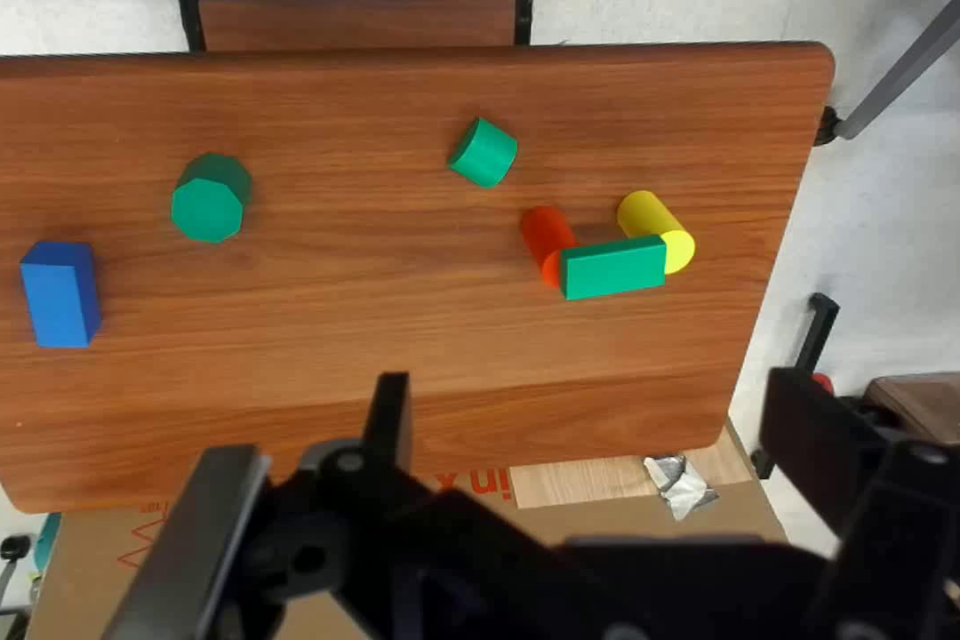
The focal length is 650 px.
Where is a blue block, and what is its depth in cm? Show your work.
Position in the image: (60, 298)
Edge pixels: (55, 242), (67, 348)
Apparent span = √((67 − 55)² + (348 − 242)²) = 107 px
Actual span ≈ 6.6 cm
Depth = focal length × actual span ÷ apparent span = 650 × 6.6 ÷ 107 = 40.1 cm
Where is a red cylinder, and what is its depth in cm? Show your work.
Position in the image: (548, 232)
Edge pixels: (530, 254), (572, 232)
Apparent span = √((572 − 530)² + (254 − 232)²) = 47 px
Actual span ≈ 3.0 cm
Depth = focal length × actual span ÷ apparent span = 650 × 3.0 ÷ 47 = 41.5 cm
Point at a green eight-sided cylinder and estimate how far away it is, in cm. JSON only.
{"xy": [207, 209], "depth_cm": 36.3}
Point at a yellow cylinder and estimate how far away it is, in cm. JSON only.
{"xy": [652, 214], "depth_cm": 42.7}
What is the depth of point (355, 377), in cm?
49.5
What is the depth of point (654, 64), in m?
0.40
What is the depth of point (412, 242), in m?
0.44
